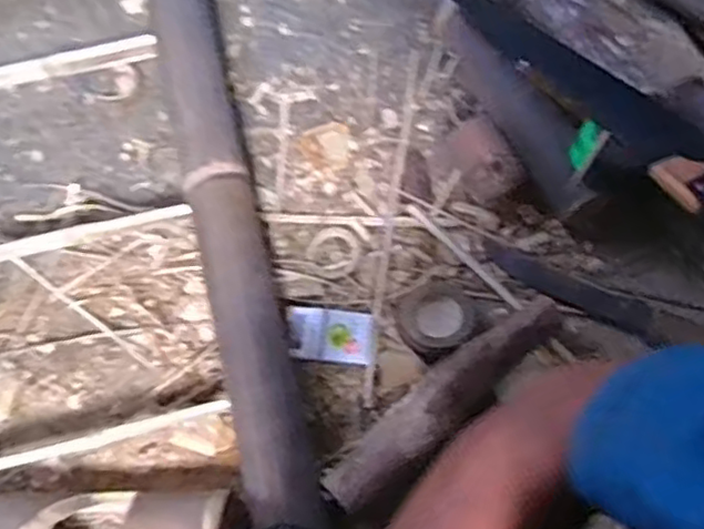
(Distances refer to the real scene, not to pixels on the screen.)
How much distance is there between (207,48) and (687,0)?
525 mm

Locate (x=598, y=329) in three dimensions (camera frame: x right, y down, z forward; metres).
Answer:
(0.262, 0.070, 0.715)

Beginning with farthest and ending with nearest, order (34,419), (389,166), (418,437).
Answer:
(389,166)
(34,419)
(418,437)

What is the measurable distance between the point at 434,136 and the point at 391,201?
102mm

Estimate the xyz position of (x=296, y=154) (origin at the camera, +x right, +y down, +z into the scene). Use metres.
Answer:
(-0.066, -0.130, 0.815)

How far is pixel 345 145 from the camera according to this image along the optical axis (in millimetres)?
815

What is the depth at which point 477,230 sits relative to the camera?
76.0 cm

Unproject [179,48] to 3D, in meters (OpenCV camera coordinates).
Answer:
(-0.191, -0.238, 0.763)

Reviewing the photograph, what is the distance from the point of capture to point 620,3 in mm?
866

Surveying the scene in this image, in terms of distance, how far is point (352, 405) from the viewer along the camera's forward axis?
705mm

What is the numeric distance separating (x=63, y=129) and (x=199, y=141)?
8.45 inches

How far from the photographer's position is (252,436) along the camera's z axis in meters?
0.622

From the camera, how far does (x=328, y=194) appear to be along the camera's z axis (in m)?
0.794

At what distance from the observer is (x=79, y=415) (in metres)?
0.713

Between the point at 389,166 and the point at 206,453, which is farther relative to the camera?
the point at 389,166

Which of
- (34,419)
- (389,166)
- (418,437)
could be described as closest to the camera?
(418,437)

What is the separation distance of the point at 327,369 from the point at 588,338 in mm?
279

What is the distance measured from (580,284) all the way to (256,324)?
35.3cm

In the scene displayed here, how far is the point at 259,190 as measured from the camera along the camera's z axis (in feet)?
2.624

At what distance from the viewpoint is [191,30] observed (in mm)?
790

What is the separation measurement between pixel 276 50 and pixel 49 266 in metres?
0.377

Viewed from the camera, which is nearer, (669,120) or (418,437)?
(418,437)

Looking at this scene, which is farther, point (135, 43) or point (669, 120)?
point (135, 43)
